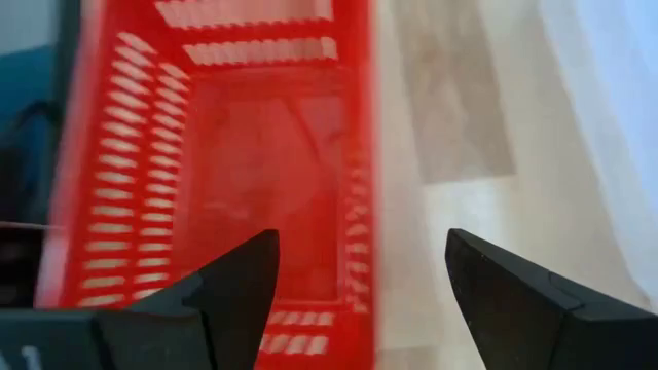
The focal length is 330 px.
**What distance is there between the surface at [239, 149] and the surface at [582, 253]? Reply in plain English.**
The straight-line distance between the surface at [239, 149] and the surface at [582, 253] is 0.175 m.

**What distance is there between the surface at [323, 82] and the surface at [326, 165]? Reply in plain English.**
The straight-line distance between the surface at [323, 82] and the surface at [326, 165] is 0.047 m.

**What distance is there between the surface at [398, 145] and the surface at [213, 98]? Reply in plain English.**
The straight-line distance between the surface at [398, 145] and the surface at [213, 98] is 0.105 m.

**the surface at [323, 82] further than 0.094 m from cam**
yes

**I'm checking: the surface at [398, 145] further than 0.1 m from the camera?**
yes

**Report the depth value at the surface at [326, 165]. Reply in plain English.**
From the viewpoint of this photo, the surface at [326, 165] is 0.173 m away.

